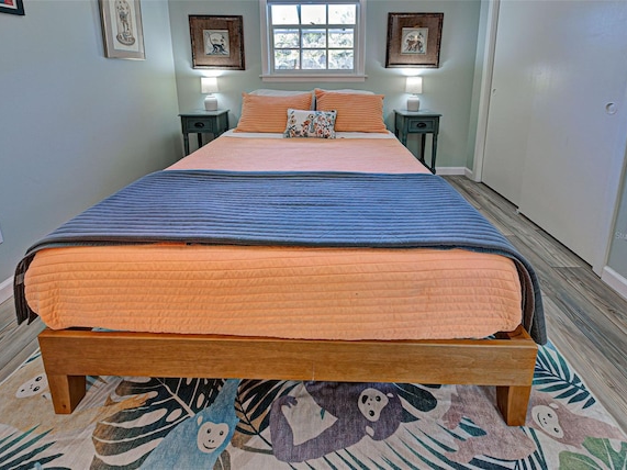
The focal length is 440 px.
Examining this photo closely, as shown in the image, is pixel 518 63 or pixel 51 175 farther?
pixel 518 63

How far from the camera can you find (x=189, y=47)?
4253 millimetres

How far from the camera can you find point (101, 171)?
122 inches

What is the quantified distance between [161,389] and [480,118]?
3.79 meters

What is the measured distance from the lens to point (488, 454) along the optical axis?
136 centimetres

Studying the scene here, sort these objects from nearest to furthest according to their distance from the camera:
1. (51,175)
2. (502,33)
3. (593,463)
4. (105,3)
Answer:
(593,463)
(51,175)
(105,3)
(502,33)

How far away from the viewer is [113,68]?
3.22 metres

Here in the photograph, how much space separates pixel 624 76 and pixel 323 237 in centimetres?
195

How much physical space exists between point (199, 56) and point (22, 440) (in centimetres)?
375

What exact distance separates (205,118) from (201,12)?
103 cm

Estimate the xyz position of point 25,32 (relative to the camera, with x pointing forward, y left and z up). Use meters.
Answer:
(2.31, 1.54, 1.08)

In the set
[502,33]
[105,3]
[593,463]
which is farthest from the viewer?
[502,33]

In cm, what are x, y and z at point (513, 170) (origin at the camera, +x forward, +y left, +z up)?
(364, -164, 53)

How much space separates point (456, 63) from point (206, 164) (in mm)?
2940

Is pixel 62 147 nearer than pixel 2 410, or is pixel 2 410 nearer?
pixel 2 410

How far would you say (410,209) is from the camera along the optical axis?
1699 millimetres

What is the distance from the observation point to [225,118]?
4343 mm

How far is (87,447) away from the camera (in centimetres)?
136

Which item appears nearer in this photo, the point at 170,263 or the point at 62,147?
the point at 170,263

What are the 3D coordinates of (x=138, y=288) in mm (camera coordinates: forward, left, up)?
(1341, 539, -164)

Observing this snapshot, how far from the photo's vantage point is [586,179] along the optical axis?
260 centimetres

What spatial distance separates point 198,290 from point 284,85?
3447 millimetres

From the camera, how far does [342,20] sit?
4.22 m
